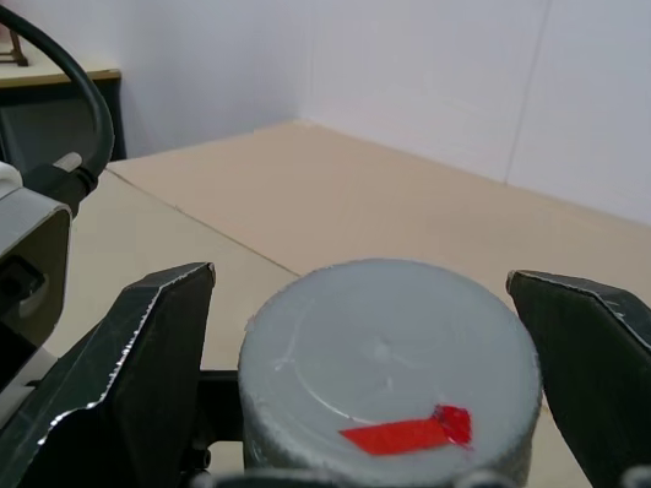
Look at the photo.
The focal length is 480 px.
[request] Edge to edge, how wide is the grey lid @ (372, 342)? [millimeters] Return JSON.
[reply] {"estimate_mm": 45}
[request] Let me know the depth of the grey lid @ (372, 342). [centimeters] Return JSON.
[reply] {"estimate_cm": 7.4}
